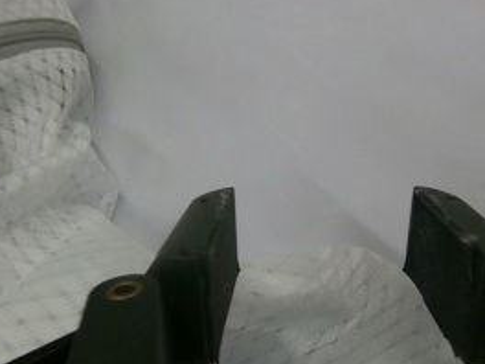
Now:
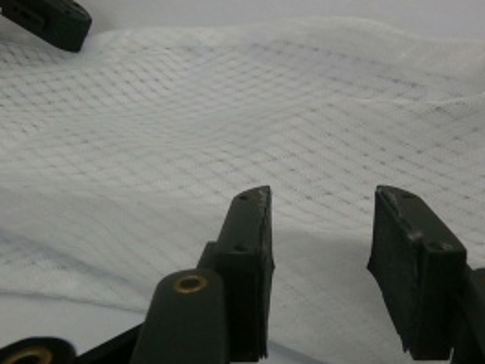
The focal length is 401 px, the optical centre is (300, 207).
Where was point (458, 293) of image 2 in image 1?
on the gripper
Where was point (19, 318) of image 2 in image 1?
out of view
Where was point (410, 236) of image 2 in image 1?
on the gripper
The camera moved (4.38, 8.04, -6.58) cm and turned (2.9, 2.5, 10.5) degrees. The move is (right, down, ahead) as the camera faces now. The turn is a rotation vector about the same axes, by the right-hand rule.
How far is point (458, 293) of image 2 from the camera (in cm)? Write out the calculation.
Match in image 1: it moves with the camera, so can't triangulate
Depth: about 7.4 cm
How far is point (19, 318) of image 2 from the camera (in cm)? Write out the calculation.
Match in image 1: out of view, so can't triangulate
Depth: about 16.4 cm
